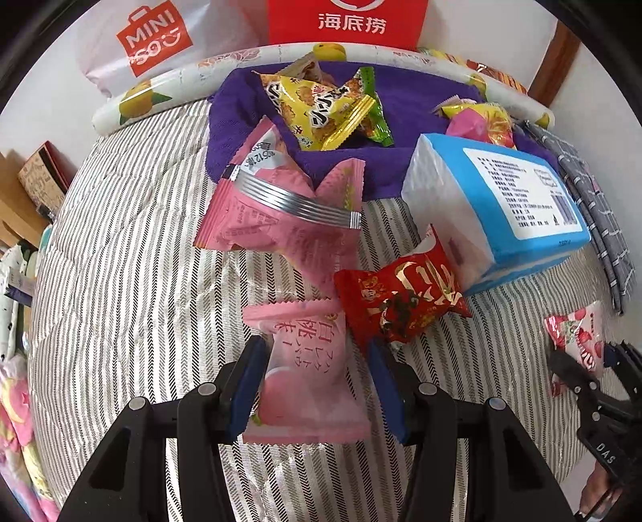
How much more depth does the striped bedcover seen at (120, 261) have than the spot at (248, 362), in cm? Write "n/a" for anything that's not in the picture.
5.1cm.
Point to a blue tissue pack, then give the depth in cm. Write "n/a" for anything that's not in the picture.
(493, 209), 9.4cm
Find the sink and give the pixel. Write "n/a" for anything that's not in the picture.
n/a
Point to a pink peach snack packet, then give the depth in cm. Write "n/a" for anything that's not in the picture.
(309, 381), 10.3cm
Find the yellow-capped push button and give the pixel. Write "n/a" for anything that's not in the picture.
n/a
